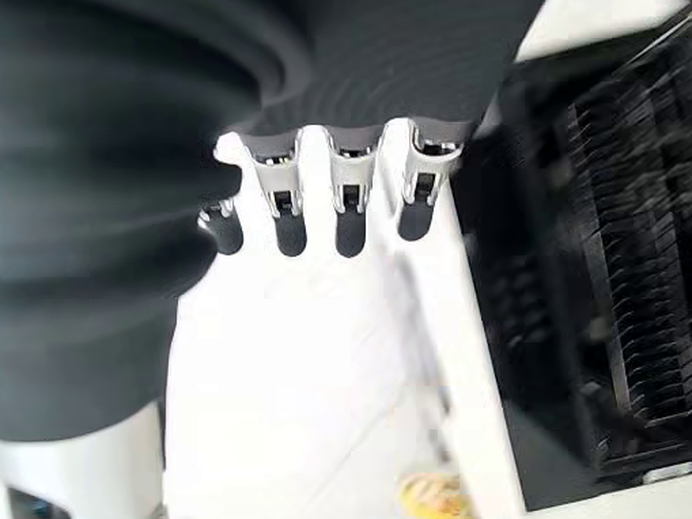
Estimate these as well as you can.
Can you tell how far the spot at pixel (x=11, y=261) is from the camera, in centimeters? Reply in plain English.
Looking through the camera, the spot at pixel (x=11, y=261) is about 6.0 centimeters away.

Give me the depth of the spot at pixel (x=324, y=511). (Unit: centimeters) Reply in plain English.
The spot at pixel (x=324, y=511) appears at a camera distance of 112.4 centimeters.

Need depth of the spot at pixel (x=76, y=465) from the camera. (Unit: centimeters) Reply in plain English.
From the viewpoint of this photo, the spot at pixel (x=76, y=465) is 16.5 centimeters away.

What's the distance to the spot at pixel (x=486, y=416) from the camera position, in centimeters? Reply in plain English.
The range from the camera to the spot at pixel (x=486, y=416) is 55.0 centimeters.

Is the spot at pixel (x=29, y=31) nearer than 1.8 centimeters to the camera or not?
No

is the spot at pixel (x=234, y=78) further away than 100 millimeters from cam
No

